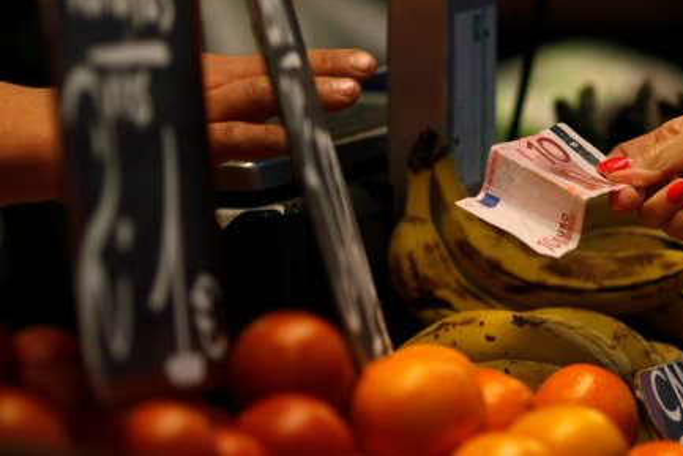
Q: I'm curious how wide the ripe yellow banana at 556,275 is.
A: 0.03 metres wide.
Q: What is the distance between the banana bunch at 585,291 and the ripe yellow banana at 556,275, measured point to point?
A: Somewhere around 0.02 metres.
